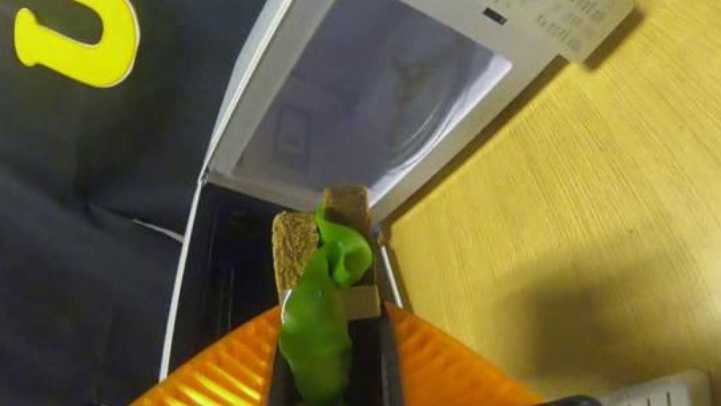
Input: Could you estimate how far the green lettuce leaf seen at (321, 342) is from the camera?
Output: 4.3 in
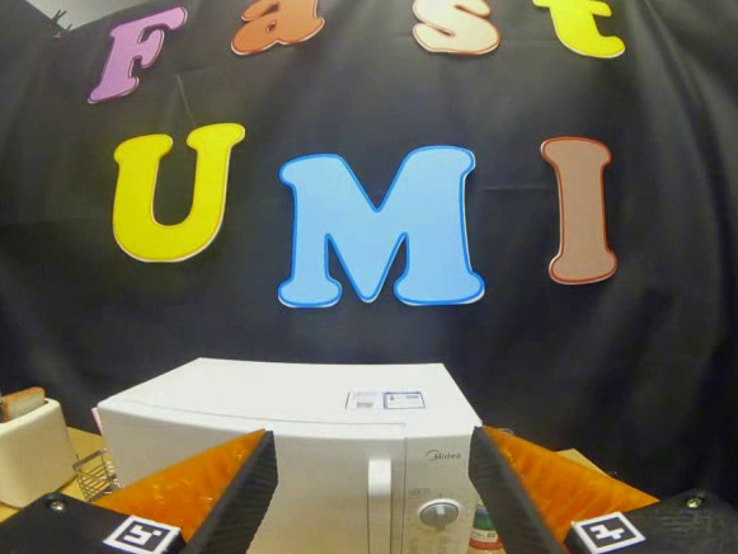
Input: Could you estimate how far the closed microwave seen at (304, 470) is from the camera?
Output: 13.0 in
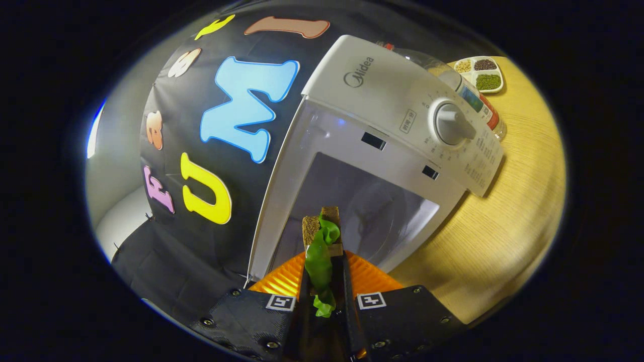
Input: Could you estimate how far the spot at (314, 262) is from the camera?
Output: 4.0 in
